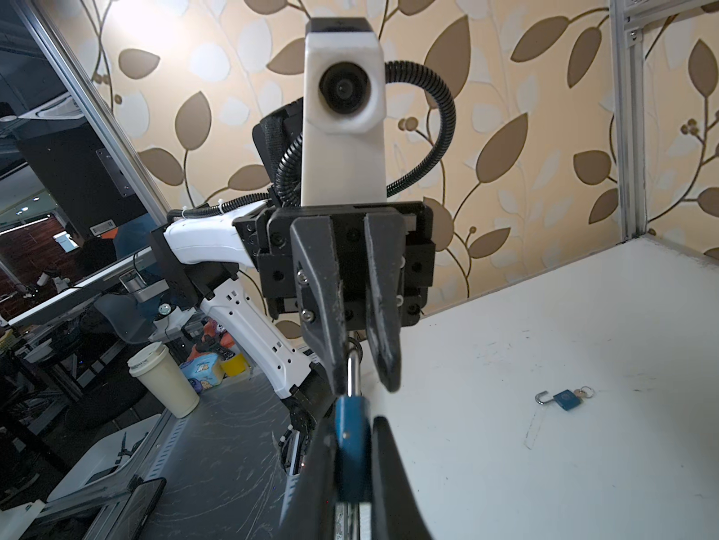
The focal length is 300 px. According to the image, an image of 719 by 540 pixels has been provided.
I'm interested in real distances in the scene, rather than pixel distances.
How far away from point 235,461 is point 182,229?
18.41 inches

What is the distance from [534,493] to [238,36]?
0.848 metres

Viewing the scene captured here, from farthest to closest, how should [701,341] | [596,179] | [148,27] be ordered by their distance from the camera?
[596,179] > [148,27] > [701,341]

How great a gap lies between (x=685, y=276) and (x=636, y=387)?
27.8 cm

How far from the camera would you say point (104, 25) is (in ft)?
1.844

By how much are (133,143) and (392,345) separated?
2.605 feet

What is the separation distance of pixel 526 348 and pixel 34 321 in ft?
3.546

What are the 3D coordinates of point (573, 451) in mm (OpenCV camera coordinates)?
(283, 224, 411)

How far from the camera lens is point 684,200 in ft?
1.990

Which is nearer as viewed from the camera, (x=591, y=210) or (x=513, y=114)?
(x=513, y=114)

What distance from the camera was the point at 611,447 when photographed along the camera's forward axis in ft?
1.306

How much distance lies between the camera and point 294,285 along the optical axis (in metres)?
0.180

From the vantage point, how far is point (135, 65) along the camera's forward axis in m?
0.590

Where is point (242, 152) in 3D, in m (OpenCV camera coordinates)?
(-0.260, -0.245, 0.660)

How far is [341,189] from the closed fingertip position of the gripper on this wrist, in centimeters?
11.7

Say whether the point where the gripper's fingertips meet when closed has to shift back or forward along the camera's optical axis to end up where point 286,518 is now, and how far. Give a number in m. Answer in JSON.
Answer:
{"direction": "back", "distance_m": 0.034}

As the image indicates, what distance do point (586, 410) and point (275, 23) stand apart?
81.1cm

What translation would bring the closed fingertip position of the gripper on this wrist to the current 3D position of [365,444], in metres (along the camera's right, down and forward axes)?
(0.004, -0.004, -0.013)

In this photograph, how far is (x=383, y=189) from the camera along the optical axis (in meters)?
0.171

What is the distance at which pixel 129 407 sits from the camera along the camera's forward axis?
1348 millimetres

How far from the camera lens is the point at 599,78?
0.627 m

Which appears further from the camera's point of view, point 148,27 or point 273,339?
point 148,27

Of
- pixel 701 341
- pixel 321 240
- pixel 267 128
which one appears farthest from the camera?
pixel 701 341

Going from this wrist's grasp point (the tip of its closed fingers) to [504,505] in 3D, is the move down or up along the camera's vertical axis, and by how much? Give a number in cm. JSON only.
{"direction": "down", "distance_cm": 22.9}

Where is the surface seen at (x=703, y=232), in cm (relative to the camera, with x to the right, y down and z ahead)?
(66.7, -6.9, 59.5)

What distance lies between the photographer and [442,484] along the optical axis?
439 millimetres

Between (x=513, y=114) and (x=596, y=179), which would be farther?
(x=596, y=179)
